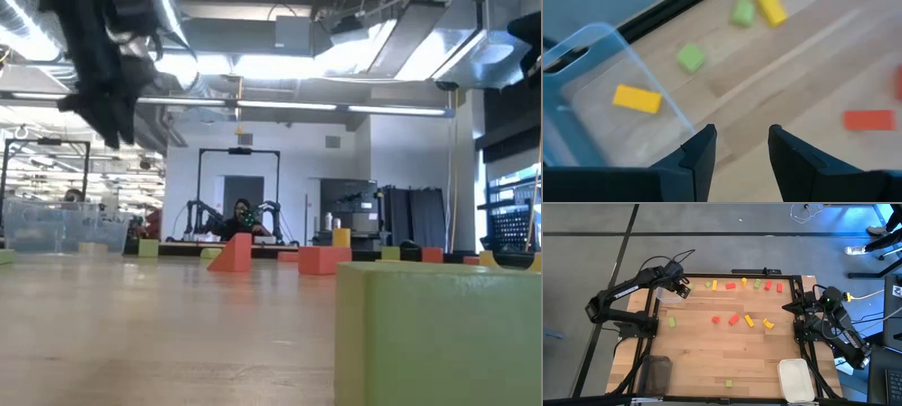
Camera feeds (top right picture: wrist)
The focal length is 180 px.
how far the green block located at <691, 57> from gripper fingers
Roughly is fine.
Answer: 18 cm.
